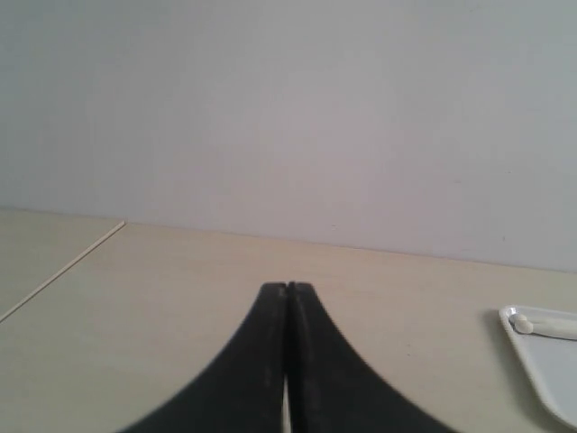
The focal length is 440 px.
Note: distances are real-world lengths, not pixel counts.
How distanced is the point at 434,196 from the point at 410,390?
313 millimetres

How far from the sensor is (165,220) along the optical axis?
2.433 feet

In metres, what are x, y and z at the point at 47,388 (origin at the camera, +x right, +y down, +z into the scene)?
(-0.213, 0.170, 0.399)

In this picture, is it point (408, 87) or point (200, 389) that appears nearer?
point (200, 389)

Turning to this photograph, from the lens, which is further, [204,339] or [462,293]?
[462,293]

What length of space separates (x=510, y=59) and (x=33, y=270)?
0.673m

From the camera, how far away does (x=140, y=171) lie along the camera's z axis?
2.327ft

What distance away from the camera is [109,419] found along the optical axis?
0.370 meters

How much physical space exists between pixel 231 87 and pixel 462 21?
1.027ft

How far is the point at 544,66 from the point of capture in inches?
22.18

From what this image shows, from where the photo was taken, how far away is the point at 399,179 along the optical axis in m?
0.651

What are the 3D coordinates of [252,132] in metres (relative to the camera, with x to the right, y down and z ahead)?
(-0.050, -0.095, 0.655)

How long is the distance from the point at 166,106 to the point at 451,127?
1.337 ft

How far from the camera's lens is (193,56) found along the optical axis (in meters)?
0.621

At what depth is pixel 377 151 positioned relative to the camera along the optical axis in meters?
0.639

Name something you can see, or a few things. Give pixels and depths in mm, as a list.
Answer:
- tray (545,370): 456 mm

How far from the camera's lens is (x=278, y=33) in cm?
59.2

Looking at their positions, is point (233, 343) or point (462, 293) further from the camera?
point (462, 293)
